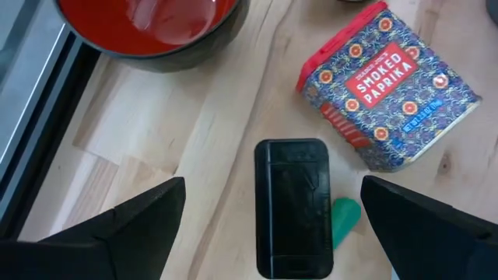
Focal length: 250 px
**Because of the red-and-blue smoked paprika tin @ column 389, row 86, which side of the frame is the risky lane, right or left?
(A) right
(B) left**
A

**Splitting the photo down the middle, which half would be safe to throw away if the part of the red bowl @ column 149, row 24 is needed, left or right?
(A) left
(B) right**
B

**For a narrow frame that holds only half the photo, right or left, which half should go in so the part of the red bowl @ column 149, row 24 is excluded?
(A) right
(B) left**
A

